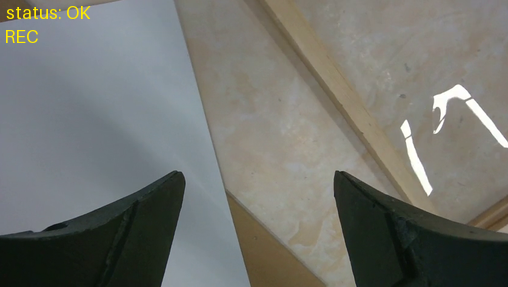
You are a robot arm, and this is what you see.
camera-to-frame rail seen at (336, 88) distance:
214 mm
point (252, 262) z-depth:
276 mm
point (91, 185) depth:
239 mm
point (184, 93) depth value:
223 mm
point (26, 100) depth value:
214 mm
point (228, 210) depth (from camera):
256 mm
